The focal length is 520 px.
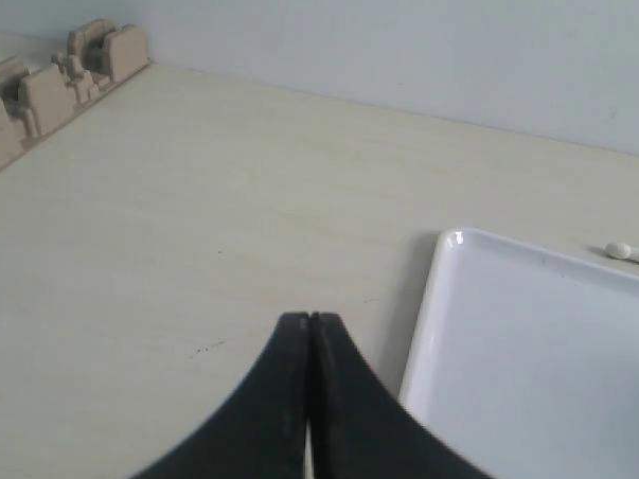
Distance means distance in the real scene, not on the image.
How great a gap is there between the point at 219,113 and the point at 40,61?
26.5 centimetres

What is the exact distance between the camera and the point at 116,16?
0.677 meters

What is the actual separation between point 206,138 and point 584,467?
1.448 feet

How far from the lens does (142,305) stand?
14.31 inches

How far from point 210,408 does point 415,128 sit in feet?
1.453

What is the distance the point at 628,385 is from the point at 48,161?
20.04 inches

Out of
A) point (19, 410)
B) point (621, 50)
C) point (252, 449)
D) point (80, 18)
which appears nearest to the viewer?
point (252, 449)

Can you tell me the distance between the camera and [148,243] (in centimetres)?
41.5

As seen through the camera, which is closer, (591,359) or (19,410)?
(19,410)

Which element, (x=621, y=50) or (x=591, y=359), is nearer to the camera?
(x=591, y=359)

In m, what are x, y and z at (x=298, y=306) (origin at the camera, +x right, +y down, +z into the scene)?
(-0.015, 0.048, 0.378)

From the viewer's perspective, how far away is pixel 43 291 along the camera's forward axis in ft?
1.191

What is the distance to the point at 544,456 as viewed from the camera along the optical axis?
0.309 metres

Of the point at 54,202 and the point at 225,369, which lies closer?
the point at 225,369

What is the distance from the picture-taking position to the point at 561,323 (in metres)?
0.395

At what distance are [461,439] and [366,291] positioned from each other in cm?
12.4

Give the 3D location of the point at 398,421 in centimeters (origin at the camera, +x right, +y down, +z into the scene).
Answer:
(1.1, 2.6, 7.7)

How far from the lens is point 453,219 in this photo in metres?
0.490

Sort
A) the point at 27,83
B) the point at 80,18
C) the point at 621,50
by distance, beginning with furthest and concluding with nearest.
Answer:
the point at 80,18, the point at 621,50, the point at 27,83

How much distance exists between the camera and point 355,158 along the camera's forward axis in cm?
56.3

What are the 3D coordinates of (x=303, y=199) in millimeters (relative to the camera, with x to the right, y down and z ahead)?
(-15, -37, 487)

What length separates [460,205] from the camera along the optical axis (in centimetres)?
51.1

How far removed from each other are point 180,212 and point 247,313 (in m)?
0.132
